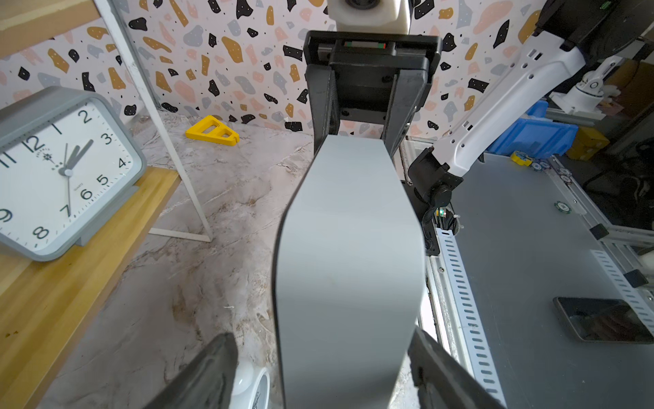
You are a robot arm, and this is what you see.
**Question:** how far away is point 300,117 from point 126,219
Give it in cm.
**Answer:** 54.9 centimetres

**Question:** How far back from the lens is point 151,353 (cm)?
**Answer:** 32.3 centimetres

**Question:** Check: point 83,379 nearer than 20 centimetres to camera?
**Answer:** No

